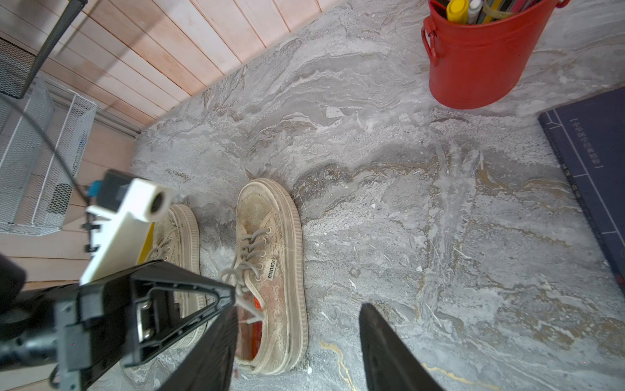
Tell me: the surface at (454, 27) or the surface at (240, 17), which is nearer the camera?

the surface at (454, 27)

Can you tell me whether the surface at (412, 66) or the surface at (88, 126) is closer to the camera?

the surface at (412, 66)

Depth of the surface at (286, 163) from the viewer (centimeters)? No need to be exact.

39 cm

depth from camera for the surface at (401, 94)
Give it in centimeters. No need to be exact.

32 cm

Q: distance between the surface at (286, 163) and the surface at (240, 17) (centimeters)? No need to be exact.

33 cm

